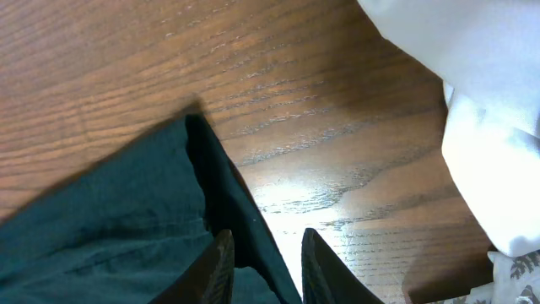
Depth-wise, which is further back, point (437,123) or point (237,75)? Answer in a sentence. Comparing point (437,123) with point (237,75), the object at greater depth is point (237,75).
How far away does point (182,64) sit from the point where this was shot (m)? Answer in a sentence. Seen from the camera, point (182,64) lies at a depth of 0.164 meters.
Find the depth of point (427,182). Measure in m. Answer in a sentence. The camera's distance to point (427,182) comes out to 0.140 meters.
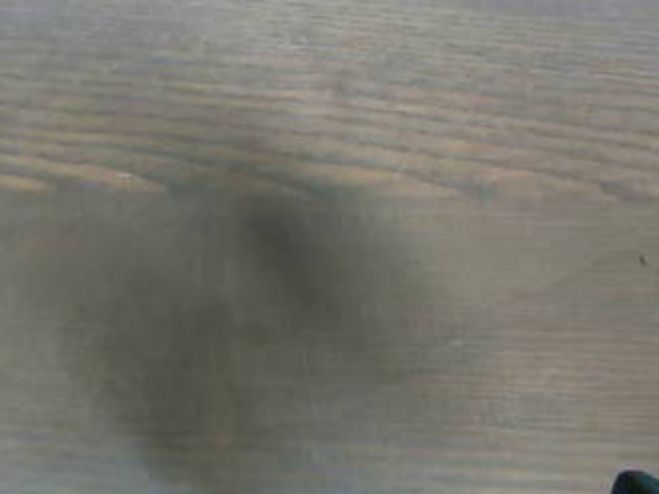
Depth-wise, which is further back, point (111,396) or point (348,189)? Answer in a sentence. Comparing point (111,396) with point (348,189), the object at greater depth is point (348,189).
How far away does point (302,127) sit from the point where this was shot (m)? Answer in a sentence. Seen from the camera, point (302,127) lies at a depth of 0.371 meters.
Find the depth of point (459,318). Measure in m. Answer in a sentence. The camera's distance to point (459,318) comes out to 0.334 meters.
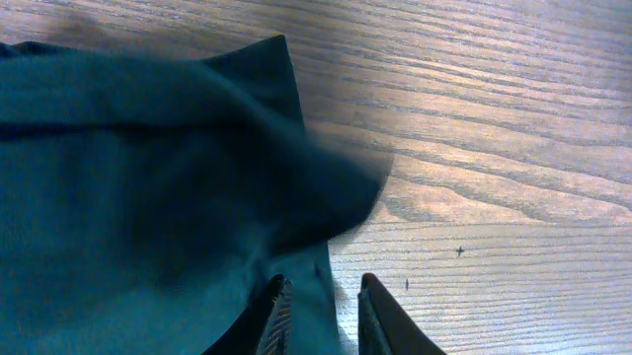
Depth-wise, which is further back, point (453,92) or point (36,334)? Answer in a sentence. Comparing point (453,92) with point (36,334), the object at greater depth is point (453,92).
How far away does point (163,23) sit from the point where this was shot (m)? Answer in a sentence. Seen from the camera, point (163,23) lies at a depth of 0.154 meters.
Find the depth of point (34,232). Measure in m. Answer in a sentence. The camera's distance to point (34,232) comes out to 0.142 meters.
